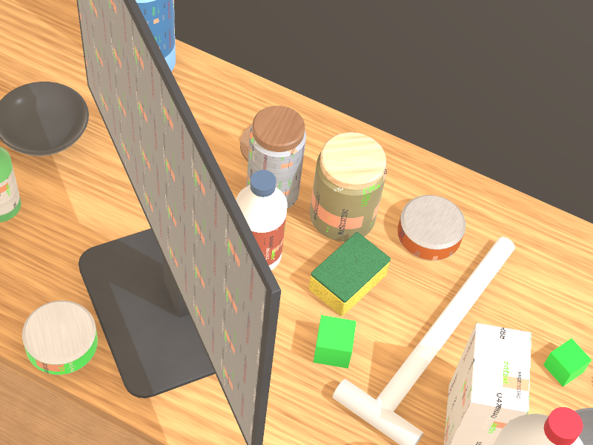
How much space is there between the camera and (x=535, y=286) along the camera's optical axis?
1370 mm

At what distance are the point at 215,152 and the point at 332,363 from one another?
1.160 feet

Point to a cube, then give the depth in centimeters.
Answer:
(567, 362), 127.1 centimeters

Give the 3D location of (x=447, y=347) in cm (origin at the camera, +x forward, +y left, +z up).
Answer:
(131.0, -18.6, -15.4)

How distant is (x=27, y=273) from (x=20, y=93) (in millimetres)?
277

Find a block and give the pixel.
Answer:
(334, 341)

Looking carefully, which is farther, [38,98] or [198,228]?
[38,98]

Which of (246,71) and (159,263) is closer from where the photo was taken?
(159,263)

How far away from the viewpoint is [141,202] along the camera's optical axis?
1237 millimetres

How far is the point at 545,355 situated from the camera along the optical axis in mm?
1314

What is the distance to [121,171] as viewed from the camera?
1425 millimetres

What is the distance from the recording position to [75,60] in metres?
1.531

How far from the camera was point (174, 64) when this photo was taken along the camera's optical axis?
1537 millimetres

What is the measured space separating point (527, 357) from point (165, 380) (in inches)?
16.41

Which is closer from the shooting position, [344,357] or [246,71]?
[344,357]

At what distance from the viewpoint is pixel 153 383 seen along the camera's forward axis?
1243mm

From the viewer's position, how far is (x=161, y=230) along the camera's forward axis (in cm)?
116.4

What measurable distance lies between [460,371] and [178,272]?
0.338 m

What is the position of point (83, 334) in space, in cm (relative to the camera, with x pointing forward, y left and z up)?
(124.5, 24.9, -13.0)
